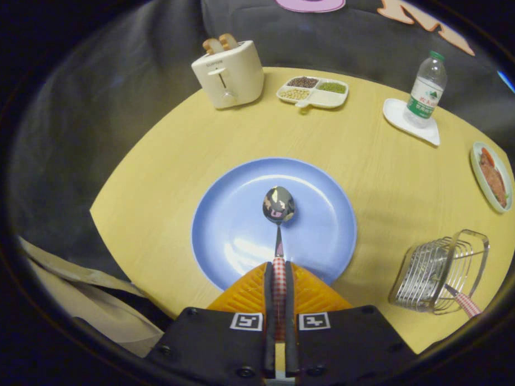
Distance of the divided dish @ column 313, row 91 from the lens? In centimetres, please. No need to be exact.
36 cm
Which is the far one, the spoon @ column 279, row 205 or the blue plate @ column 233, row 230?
the blue plate
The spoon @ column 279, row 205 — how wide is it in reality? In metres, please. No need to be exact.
0.04 m
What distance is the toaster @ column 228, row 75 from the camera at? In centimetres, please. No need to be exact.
30 cm
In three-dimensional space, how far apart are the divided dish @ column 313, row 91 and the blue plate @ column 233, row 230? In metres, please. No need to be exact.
0.38 m
